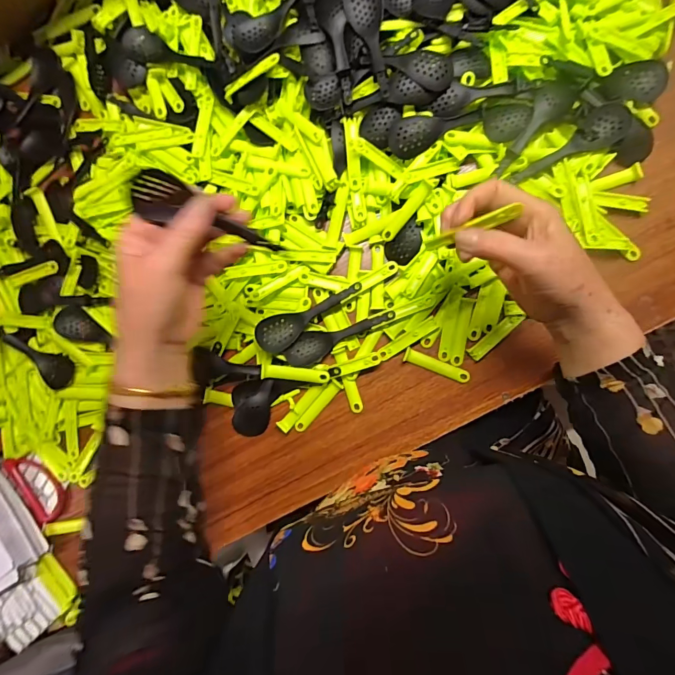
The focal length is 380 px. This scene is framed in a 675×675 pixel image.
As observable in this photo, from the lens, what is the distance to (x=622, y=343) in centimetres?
29.5

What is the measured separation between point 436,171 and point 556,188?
0.127 m

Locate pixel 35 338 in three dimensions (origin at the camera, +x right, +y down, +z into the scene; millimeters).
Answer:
(-387, 1, 488)

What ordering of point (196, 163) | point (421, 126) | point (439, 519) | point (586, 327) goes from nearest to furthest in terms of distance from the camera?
point (439, 519) < point (586, 327) < point (421, 126) < point (196, 163)

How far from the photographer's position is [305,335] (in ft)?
1.459

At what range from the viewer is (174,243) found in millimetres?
284

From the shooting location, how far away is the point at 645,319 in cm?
40.4

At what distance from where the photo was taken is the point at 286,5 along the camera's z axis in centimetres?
42.0

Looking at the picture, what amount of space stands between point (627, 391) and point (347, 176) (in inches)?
13.36

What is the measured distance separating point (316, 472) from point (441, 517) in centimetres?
21.6

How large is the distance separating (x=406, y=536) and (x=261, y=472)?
24.4cm

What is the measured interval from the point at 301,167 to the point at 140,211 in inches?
8.07

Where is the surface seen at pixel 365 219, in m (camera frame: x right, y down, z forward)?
(0.033, -0.135, 0.439)

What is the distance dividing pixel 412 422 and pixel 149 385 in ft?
0.905

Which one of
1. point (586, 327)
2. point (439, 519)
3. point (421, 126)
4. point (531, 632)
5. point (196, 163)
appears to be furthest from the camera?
point (196, 163)

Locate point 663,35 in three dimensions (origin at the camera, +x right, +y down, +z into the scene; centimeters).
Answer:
(33.9, -31.4, 39.6)

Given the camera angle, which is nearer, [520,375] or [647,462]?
[647,462]

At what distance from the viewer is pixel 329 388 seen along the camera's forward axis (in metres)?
0.444

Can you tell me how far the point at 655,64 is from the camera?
39.4 centimetres

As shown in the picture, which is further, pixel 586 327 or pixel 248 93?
pixel 248 93

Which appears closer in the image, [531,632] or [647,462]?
[531,632]

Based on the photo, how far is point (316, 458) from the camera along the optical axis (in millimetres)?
451

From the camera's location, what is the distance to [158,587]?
0.990ft
